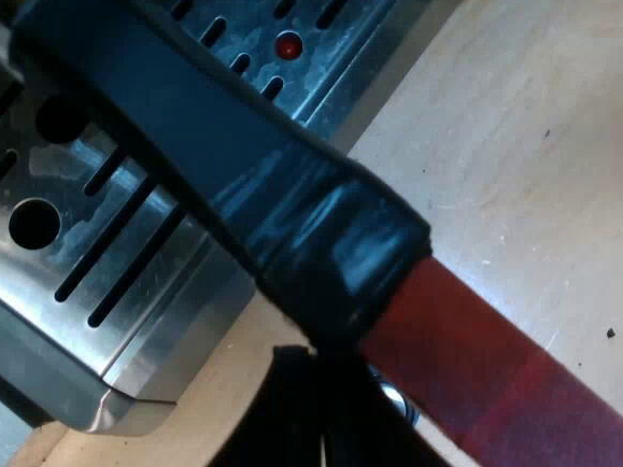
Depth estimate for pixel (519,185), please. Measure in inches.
12.0 inches.

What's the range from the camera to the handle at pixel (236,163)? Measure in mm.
107 millimeters.

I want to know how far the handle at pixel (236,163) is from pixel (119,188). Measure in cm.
14.8 centimeters.

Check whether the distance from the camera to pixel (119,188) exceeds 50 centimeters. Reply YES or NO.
NO.

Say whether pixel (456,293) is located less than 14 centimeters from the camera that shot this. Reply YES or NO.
YES.

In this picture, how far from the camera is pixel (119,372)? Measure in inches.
9.3 inches.

